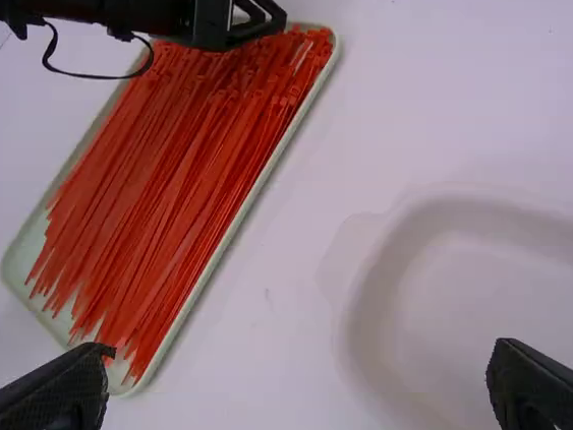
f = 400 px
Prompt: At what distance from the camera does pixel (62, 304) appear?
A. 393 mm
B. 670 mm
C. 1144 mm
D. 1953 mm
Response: A. 393 mm

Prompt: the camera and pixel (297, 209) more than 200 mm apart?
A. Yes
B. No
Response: A. Yes

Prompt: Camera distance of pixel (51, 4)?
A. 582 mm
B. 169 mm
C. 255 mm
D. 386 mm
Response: C. 255 mm

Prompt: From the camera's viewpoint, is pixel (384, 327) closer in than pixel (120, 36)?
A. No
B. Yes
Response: B. Yes

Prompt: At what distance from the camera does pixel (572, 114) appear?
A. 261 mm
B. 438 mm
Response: A. 261 mm

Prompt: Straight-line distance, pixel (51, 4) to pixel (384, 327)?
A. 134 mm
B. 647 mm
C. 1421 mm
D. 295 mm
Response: D. 295 mm

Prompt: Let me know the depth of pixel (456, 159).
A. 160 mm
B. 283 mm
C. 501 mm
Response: B. 283 mm

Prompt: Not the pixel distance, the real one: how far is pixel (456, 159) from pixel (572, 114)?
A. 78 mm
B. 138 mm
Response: A. 78 mm

